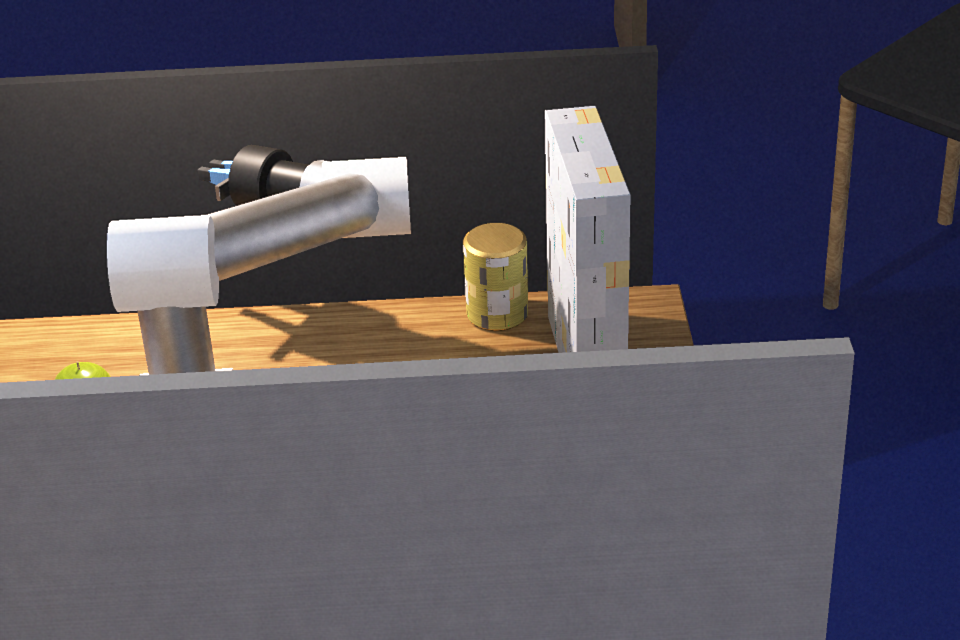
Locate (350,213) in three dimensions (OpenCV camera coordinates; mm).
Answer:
(-139, -114, 2016)

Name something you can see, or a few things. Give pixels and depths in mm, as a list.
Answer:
- can [496, 276]: 2181 mm

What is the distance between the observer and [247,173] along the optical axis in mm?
2141

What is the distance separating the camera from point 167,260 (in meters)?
1.74

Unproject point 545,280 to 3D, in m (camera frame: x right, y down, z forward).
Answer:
(0.093, -0.056, 2.672)

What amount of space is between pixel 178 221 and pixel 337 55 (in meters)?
2.60

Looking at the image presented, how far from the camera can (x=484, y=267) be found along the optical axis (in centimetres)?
217.7

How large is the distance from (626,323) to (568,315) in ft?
0.25

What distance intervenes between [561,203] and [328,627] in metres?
0.68

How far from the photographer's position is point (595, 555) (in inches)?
58.37

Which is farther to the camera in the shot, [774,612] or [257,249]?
[257,249]

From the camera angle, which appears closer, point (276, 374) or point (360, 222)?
point (276, 374)

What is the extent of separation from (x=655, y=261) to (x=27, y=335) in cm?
158.5

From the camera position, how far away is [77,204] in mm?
2566

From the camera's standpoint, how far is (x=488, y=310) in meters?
2.21

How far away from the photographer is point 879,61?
3.22m

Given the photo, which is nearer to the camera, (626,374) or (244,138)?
(626,374)

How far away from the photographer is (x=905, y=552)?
9.461 feet
